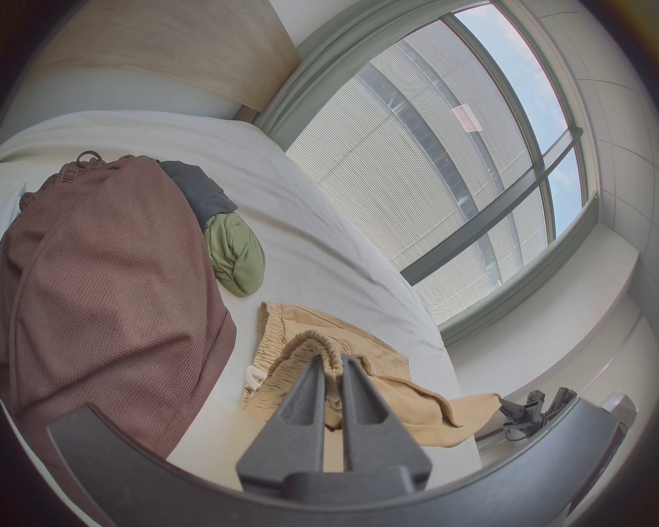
(1) More than 70 centimeters between the camera and pixel x=367, y=344?
(A) Yes
(B) No
Solution: B
(2) Pixel x=196, y=364 — depth?
(A) 13.2 centimeters
(B) 9.3 centimeters
Solution: A
(3) I want to know how far pixel x=393, y=272 is from the camera.
(A) 213.6 centimeters
(B) 114.1 centimeters
Solution: B
(4) Distance of pixel x=361, y=223 from the lens?
(A) 43.7 centimeters
(B) 126.8 centimeters
(C) 74.4 centimeters
Solution: B
(5) distance camera pixel x=453, y=273
(A) 213.6 centimeters
(B) 54.3 centimeters
(C) 135.3 centimeters
(D) 85.7 centimeters
Solution: C
(6) Could you estimate how far pixel x=243, y=263 is from the camera?
(A) 97.3 centimeters
(B) 23.4 centimeters
(C) 47.7 centimeters
(D) 11.5 centimeters
Solution: B
(7) Tell me if pixel x=247, y=152 is beyond 100 centimeters from the camera.
(A) No
(B) Yes
Solution: A
(8) Please determine how far apart pixel x=196, y=364 and pixel x=393, y=272 are.
(A) 52.5 centimeters
(B) 115.1 centimeters
Solution: B
